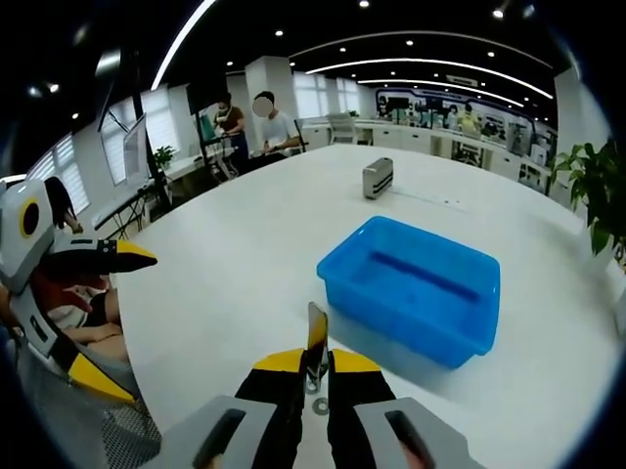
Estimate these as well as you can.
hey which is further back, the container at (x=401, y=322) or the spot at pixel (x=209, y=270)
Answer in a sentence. I'd go with the spot at pixel (x=209, y=270).
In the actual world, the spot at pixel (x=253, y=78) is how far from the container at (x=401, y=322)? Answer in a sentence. I'd say 405 cm.
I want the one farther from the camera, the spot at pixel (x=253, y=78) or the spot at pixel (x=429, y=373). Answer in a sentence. The spot at pixel (x=253, y=78) is further away.
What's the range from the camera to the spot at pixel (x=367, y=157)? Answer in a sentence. I'd say 72 cm.
